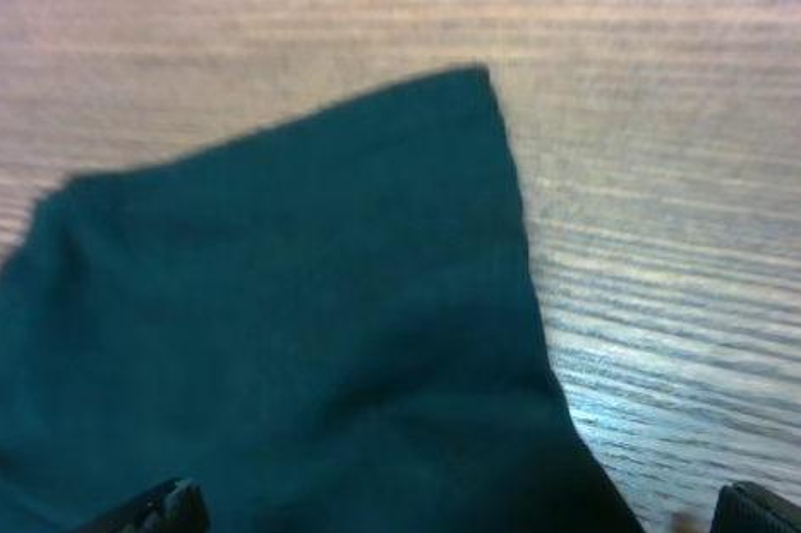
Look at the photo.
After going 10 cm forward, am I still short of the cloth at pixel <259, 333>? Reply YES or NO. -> NO
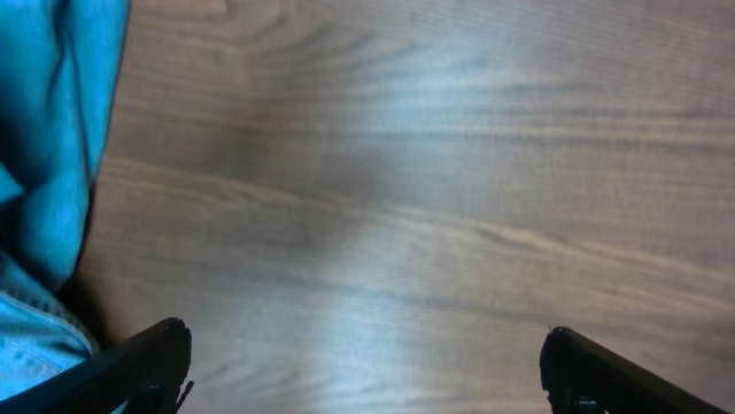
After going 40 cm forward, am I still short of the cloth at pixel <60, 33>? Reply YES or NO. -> NO
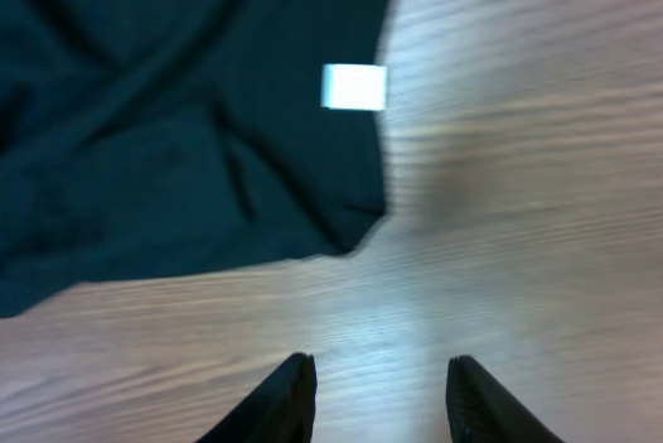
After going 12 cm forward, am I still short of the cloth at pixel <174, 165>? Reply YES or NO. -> YES
